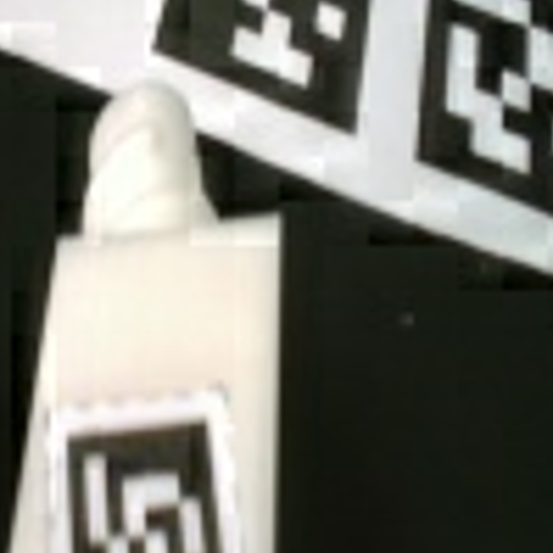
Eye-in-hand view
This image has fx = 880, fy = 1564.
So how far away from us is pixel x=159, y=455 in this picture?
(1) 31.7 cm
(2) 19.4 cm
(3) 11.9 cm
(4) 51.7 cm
(3)

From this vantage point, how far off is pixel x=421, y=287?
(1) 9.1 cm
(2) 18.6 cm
(2)

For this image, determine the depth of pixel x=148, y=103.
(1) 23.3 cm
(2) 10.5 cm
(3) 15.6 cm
(3)

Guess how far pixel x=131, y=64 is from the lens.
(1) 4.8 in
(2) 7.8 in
(2)

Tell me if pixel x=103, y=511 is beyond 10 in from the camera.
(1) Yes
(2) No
(2)

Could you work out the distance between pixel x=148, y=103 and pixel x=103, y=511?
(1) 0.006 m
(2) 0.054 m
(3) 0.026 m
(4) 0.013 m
(2)

